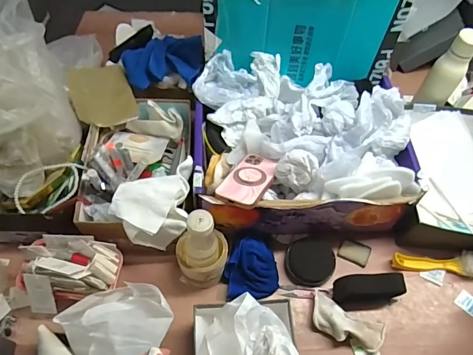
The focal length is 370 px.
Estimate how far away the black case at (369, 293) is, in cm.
68.1
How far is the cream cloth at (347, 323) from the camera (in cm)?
65.9
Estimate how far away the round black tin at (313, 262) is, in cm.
70.6
